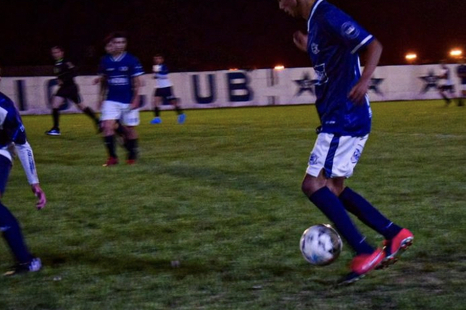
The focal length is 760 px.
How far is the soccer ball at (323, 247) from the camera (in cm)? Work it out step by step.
Edge pixels: (299, 244), (342, 244)
True span: about 25.4 cm
Span in pixels = 342 - 299 = 43 px
Distance from the camera = focal length * true span / span in pixels = 760 * 25.4 / 43 = 448.9 cm
